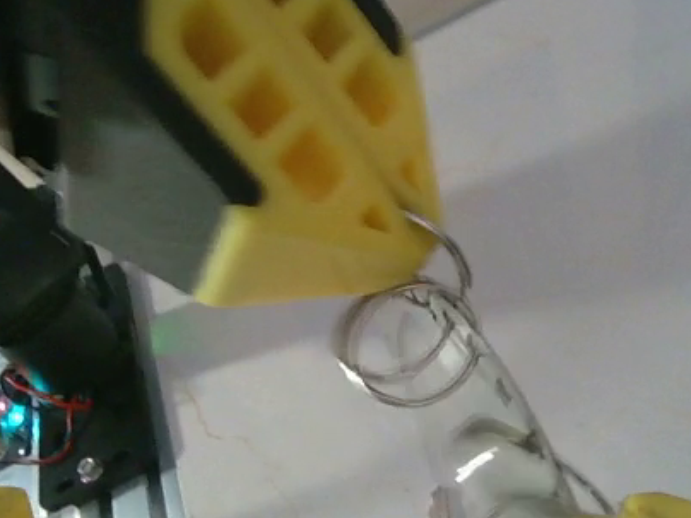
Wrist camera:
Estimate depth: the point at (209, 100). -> approximately 0.094 metres
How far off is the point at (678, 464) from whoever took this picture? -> approximately 0.273 metres
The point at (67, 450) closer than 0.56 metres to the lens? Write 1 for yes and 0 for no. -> 1
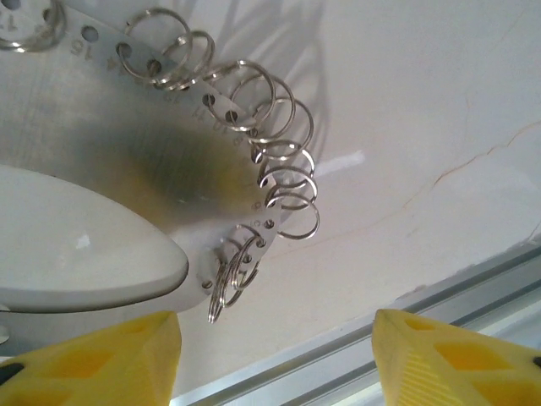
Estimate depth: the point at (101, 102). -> approximately 0.104 metres
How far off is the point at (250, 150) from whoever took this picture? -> approximately 0.126 metres
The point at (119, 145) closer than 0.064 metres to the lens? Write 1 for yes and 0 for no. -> 0
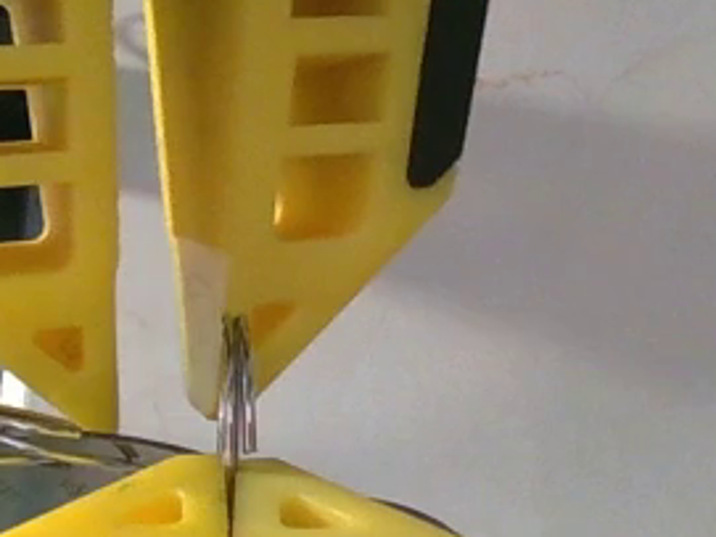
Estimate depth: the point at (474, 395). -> approximately 0.410 metres
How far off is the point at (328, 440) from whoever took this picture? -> approximately 0.394 metres
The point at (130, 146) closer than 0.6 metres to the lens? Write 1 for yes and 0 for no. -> 1
